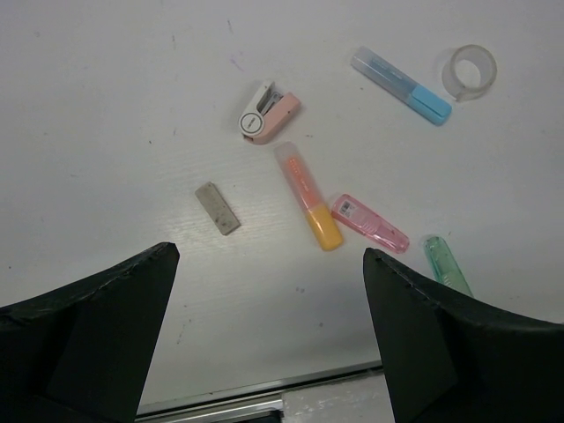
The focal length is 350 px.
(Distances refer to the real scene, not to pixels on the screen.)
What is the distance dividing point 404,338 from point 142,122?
1.164 ft

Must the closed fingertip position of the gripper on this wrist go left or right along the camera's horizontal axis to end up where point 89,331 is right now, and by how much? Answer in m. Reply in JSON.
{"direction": "left", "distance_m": 0.041}

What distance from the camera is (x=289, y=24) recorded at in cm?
37.9

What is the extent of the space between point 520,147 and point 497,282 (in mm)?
144

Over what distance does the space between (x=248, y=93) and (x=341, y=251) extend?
0.638 ft

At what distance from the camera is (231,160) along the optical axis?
36.4 cm

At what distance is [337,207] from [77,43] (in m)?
0.337

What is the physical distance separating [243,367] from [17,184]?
1.007 feet

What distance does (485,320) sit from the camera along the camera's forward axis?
7.0cm

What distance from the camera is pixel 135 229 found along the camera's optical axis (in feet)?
1.176

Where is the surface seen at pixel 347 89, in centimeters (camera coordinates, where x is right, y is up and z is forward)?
(7.1, 13.5, 37.1)

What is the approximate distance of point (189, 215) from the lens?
35.9 centimetres

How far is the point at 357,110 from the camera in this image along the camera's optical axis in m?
0.368

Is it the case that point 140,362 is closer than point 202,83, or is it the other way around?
point 140,362

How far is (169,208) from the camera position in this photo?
1.182 feet

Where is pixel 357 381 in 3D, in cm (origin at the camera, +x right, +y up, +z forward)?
(7.4, -16.4, 33.9)

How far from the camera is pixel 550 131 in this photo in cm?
36.4

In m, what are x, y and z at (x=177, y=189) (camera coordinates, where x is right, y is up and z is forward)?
(-0.109, 0.026, 0.362)

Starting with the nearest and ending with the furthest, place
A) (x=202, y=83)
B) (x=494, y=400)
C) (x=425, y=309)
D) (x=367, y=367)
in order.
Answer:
(x=494, y=400), (x=425, y=309), (x=367, y=367), (x=202, y=83)

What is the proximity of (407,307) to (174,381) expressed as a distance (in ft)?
1.044

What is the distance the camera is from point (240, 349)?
0.347m

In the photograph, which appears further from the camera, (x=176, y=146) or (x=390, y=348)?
(x=176, y=146)

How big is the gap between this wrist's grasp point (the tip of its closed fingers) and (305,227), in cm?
21.0

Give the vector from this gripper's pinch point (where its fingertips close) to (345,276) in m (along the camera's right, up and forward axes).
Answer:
(0.071, -0.046, 0.203)

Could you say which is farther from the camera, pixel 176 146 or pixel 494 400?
pixel 176 146

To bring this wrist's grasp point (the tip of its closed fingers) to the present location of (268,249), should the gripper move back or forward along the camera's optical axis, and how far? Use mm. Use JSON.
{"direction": "forward", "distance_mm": 206}

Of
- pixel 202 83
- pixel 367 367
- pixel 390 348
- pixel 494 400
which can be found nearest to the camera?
pixel 494 400
